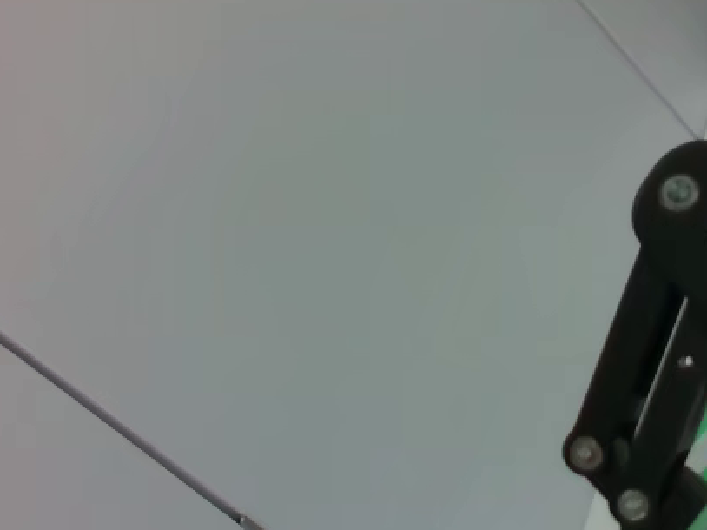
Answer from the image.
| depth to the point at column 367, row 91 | 49.8 cm |
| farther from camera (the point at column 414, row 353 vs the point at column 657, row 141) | the point at column 657, row 141 |
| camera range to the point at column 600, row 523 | 50.8 cm |
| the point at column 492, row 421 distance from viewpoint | 49.3 cm |
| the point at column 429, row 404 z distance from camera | 47.2 cm |
